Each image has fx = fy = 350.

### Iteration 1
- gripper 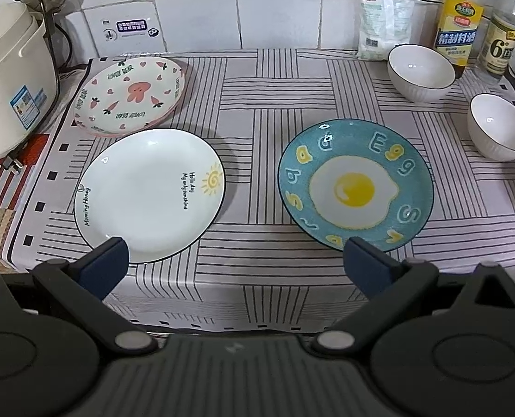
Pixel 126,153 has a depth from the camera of 45.9 cm.
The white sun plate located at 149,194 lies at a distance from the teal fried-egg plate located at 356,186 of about 27.0 cm.
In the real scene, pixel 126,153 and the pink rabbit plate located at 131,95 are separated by 15.4 cm, point to point.
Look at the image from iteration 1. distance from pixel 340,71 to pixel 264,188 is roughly 28.0 cm

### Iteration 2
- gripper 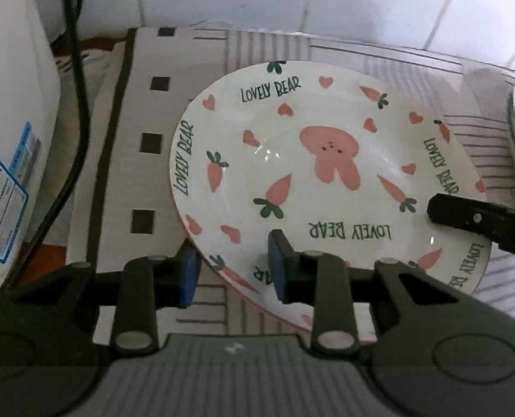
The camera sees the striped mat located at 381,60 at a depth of 29.7 cm.
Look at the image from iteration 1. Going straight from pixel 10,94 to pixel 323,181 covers 49.1 cm.

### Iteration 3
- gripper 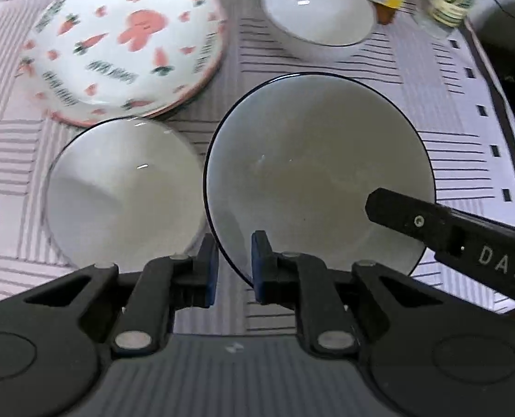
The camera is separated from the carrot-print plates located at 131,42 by 29.4 cm.
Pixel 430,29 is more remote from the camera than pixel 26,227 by 12.3 cm.
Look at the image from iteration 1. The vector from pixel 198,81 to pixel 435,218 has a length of 44.0 cm.

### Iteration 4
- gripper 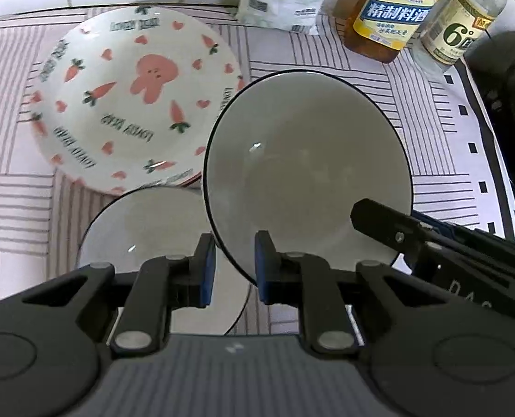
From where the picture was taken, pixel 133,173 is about 28.2 cm away.
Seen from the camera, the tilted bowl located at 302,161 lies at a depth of 19.4 cm.
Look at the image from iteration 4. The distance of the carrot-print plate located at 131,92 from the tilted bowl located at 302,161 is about 19.9 cm.
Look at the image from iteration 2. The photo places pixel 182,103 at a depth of 24.5 cm.
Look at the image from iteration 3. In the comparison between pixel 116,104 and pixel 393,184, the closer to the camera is pixel 393,184.
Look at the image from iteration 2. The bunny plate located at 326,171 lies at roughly 20.1 cm from the camera.
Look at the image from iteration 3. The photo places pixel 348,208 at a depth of 19.3 cm.
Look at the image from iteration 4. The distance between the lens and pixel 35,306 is 6.5 cm.
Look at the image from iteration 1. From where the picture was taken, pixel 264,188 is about 44.7 cm away.
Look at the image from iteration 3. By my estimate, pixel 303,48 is 29.2 cm from the camera.
